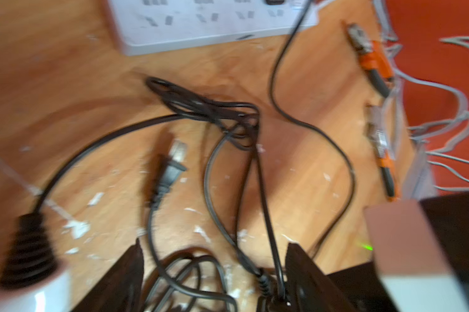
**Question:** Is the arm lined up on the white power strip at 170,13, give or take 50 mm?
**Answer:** No.

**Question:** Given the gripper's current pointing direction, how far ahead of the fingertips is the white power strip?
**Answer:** 118 mm.

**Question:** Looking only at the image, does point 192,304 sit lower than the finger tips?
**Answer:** Yes.

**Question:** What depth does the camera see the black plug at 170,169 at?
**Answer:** 159 mm.

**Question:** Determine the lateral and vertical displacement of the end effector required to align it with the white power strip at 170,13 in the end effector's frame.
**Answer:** 32 mm left, 93 mm up.

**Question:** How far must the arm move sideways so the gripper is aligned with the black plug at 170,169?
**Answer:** 32 mm left.

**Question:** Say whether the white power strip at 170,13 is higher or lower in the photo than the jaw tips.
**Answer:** Higher.

